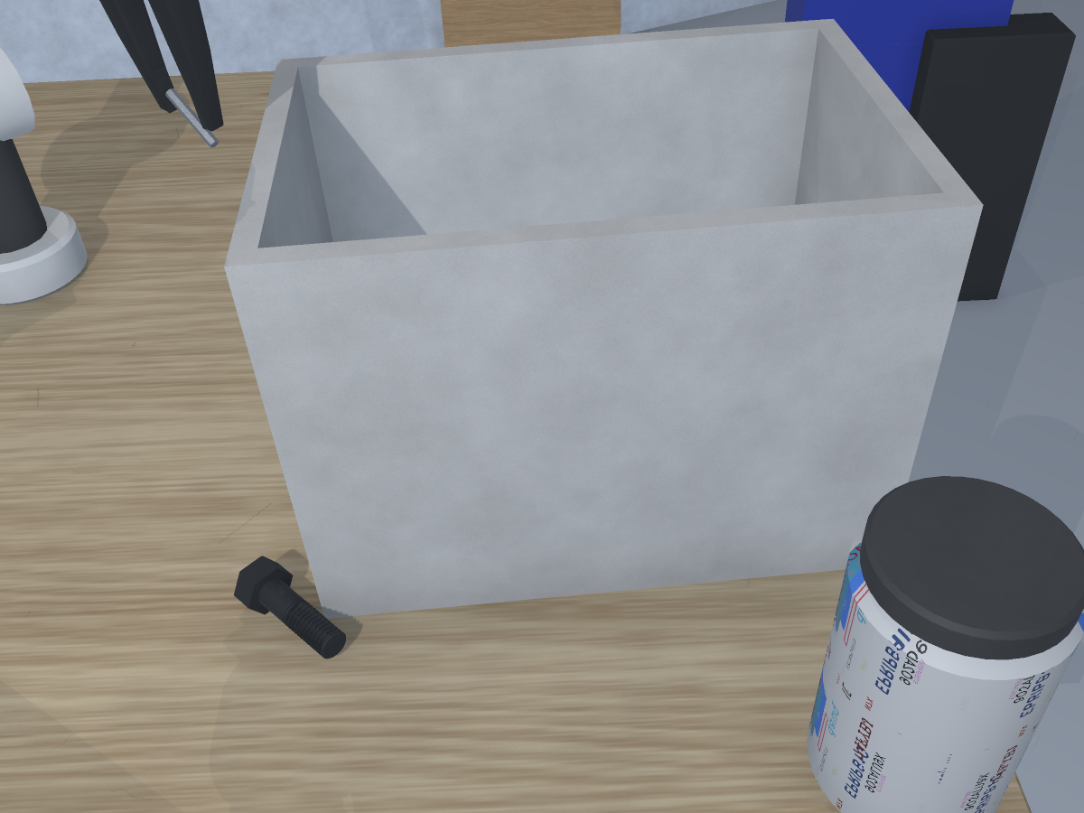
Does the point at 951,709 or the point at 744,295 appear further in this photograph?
the point at 744,295

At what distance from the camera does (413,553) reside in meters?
0.518

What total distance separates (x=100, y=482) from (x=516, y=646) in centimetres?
28.5

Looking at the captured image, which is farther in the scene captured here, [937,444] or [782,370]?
[937,444]

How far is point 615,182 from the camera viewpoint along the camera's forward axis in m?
0.605

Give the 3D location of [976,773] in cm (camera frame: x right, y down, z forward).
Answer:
(16.6, 14.1, 39.7)

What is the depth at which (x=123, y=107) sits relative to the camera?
3.396 ft

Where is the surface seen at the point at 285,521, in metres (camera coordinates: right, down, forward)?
(-0.148, 0.067, 0.600)

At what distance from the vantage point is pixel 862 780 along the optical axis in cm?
42.4

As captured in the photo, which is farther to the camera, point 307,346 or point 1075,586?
point 307,346

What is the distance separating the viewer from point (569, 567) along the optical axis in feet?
1.759

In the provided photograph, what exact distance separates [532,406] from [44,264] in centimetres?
48.8

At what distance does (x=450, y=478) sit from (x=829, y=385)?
7.05 inches

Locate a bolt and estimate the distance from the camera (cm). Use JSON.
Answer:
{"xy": [287, 605], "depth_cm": 52.8}

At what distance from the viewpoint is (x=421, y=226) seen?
0.612 m

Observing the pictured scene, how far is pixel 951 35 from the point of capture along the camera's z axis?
1758mm

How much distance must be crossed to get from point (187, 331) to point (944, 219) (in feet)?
1.740

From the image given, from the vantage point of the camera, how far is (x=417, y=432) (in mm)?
466
